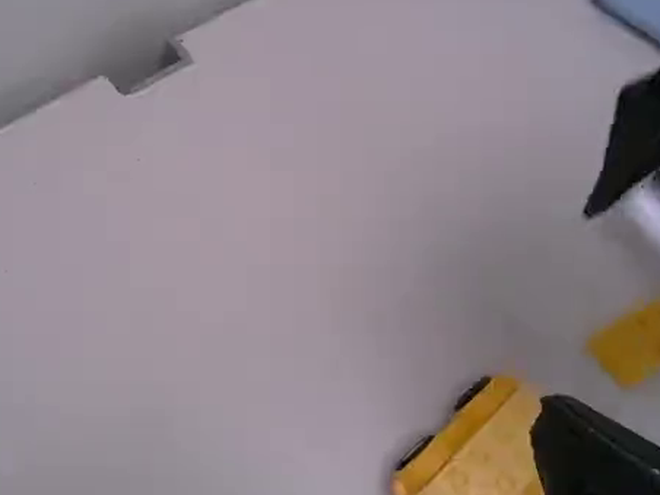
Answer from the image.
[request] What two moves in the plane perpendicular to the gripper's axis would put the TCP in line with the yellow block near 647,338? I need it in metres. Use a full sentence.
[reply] Aligning the claw with the yellow block near 647,338 in the end effector's frame takes 0.238m to the right and 0.143m down.
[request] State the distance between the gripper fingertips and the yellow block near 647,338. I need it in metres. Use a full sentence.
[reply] Distance from the claw tips to the yellow block near 647,338 is estimated at 0.348m.
